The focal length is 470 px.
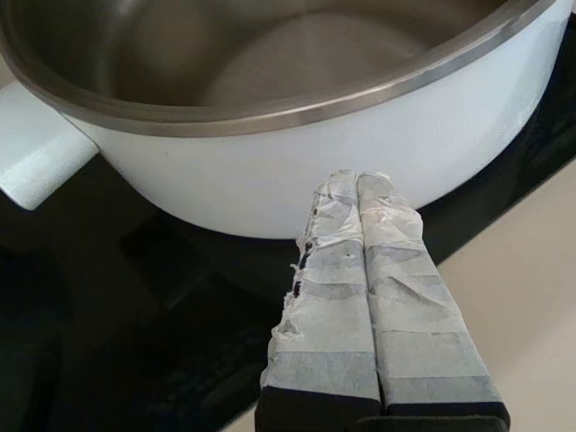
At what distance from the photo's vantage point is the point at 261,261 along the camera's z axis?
27.3cm

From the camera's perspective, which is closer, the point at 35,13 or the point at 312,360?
the point at 312,360

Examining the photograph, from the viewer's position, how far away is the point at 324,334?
85mm

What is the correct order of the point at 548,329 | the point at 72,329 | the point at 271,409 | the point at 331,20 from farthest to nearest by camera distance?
1. the point at 331,20
2. the point at 72,329
3. the point at 548,329
4. the point at 271,409

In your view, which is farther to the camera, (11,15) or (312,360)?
(11,15)

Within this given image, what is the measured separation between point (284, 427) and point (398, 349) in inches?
1.00

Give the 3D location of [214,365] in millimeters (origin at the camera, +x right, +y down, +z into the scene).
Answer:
(-39, 80, 252)

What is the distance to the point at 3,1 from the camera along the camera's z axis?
261 millimetres

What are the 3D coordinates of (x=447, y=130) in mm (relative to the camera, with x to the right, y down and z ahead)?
(71, -38, 202)

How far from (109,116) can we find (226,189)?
0.194ft

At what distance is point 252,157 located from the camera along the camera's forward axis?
19.3 centimetres

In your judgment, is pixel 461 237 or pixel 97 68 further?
pixel 97 68

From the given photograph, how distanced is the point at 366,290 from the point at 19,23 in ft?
0.849

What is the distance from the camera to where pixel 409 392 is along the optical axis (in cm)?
7.5

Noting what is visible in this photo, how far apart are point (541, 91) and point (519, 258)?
0.093m

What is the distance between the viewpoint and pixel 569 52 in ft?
0.965

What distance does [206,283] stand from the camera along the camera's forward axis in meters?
0.275

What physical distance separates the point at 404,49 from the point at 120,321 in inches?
10.06

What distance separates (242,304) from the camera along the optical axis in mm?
264

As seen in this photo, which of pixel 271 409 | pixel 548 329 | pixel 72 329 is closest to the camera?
pixel 271 409

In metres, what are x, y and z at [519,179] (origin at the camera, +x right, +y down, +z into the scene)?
(0.134, -0.021, 0.260)

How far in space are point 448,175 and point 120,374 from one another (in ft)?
0.684

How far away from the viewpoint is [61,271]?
301 millimetres
